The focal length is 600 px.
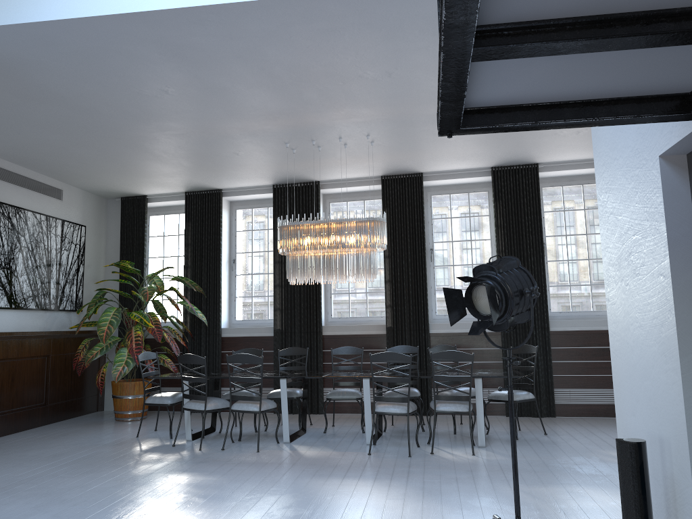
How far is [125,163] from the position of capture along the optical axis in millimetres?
7604

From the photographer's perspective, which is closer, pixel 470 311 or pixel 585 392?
pixel 470 311

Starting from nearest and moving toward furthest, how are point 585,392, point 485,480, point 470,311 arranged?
point 470,311, point 485,480, point 585,392

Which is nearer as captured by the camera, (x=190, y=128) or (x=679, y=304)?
(x=679, y=304)

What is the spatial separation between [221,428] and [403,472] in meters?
2.83

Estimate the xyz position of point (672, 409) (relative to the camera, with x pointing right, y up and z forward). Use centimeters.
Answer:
(139, -74, 255)

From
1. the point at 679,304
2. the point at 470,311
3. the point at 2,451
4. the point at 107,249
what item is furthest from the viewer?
the point at 107,249

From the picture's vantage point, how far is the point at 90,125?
6.18m

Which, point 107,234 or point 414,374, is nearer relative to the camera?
point 414,374

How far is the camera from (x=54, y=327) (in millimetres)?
8176

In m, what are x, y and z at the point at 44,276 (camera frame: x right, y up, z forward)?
(-4.01, -0.54, 7.95)

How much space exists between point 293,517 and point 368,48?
337 cm

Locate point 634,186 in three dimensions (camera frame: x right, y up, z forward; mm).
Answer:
(1399, 236, 2906)

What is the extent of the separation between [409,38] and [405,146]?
2736mm

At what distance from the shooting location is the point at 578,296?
810cm

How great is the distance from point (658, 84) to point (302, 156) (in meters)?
5.72

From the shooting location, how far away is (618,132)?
122 inches

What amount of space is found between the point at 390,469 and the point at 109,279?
6179 millimetres

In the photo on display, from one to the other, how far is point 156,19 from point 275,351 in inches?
215

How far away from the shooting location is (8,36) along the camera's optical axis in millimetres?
4296

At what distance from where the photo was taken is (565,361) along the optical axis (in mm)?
7690

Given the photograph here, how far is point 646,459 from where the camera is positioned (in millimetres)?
2518

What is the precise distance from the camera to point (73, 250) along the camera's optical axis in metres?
8.63
